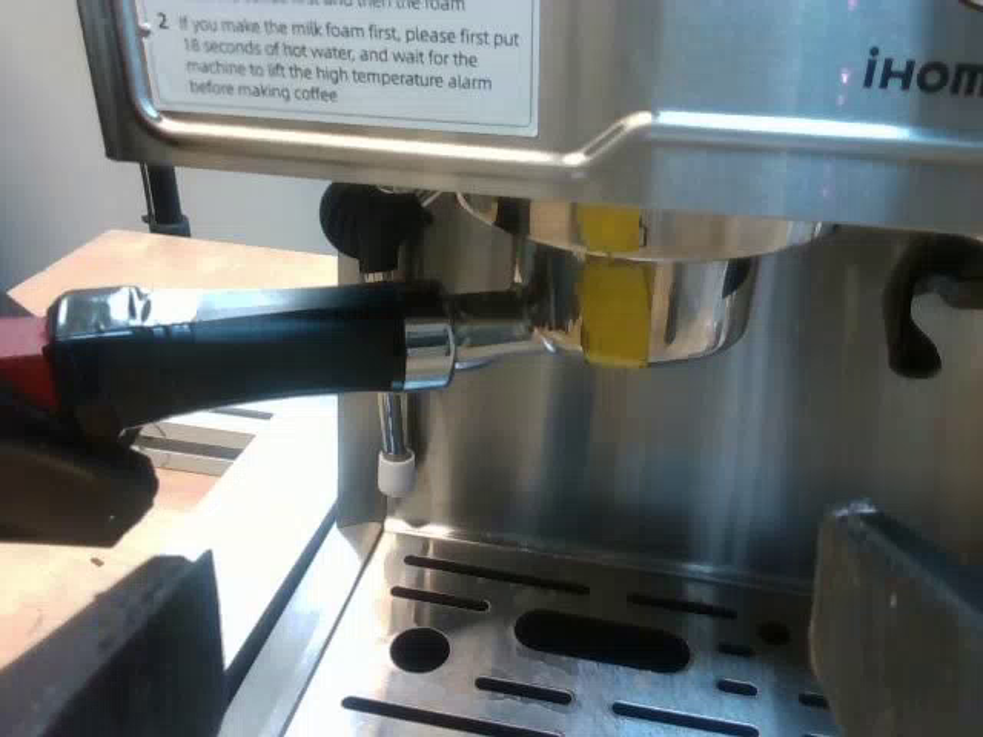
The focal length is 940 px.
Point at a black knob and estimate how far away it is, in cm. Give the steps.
Pixel: (369, 223)
Endpoints: (328, 189), (403, 244)
Size in pixels = √((403 - 328)² + (244 - 189)²) = 93 px
True size ≈ 2.8 cm
Depth = focal length × true size / size in pixels = 940 × 2.8 / 93 = 28.3 cm
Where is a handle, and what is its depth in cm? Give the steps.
Pixel: (246, 361)
Endpoints: (53, 364), (406, 355)
Size in pixels = √((406 - 53)² + (364 - 355)²) = 353 px
True size ≈ 7.4 cm
Depth = focal length × true size / size in pixels = 940 × 7.4 / 353 = 19.7 cm
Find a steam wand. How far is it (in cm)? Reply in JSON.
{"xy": [392, 438], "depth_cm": 32.5}
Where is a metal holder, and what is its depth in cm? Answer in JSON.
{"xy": [676, 307], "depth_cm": 21.5}
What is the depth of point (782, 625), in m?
0.313
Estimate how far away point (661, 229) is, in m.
0.182
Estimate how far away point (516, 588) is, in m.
0.325
